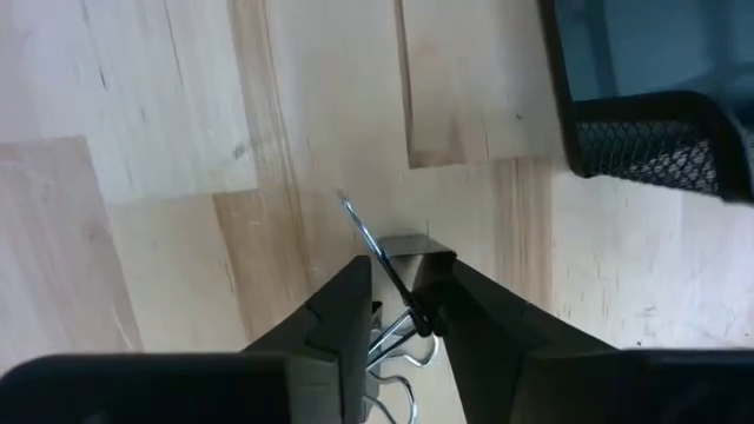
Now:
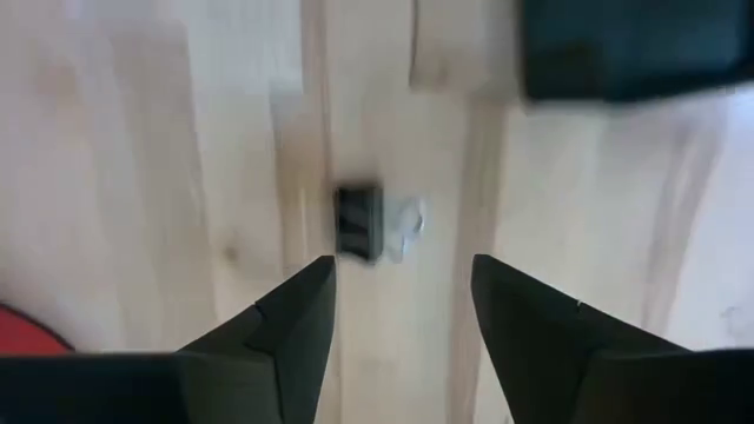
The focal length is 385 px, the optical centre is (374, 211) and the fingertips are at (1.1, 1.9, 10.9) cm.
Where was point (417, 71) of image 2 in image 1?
[416, 152]
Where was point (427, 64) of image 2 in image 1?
[429, 142]
